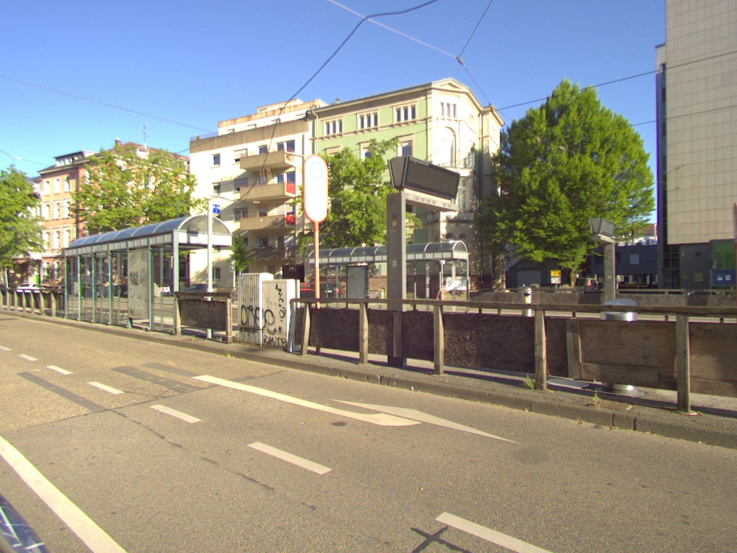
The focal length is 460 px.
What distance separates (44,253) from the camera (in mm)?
58062

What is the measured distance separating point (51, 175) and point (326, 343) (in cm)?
6602

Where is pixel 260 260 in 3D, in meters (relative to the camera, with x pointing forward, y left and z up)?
(41.17, 9.59, 1.35)

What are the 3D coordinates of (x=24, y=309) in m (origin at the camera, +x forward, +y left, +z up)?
(20.77, 15.49, -1.47)

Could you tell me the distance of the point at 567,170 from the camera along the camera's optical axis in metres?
28.5

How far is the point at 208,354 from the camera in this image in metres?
9.25

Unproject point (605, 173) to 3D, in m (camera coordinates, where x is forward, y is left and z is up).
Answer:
(28.30, -14.43, 6.09)

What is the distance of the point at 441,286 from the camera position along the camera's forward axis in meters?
20.2

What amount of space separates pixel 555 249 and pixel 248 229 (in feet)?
84.8

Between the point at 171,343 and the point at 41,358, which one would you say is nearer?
the point at 41,358

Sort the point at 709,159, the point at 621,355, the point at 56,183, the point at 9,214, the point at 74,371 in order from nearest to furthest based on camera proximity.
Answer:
1. the point at 621,355
2. the point at 74,371
3. the point at 709,159
4. the point at 9,214
5. the point at 56,183

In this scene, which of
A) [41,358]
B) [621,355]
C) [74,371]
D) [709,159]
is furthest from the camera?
[709,159]

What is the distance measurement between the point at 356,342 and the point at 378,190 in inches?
1091

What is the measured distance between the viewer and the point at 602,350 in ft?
16.8

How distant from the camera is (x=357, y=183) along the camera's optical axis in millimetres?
31962

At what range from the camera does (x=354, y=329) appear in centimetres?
758

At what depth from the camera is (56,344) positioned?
11.0 metres

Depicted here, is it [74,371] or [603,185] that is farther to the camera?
[603,185]

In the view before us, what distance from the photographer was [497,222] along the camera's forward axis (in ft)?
102

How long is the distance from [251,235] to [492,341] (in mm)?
40037

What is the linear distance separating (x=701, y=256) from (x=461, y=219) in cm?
1684

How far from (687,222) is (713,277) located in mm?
6402
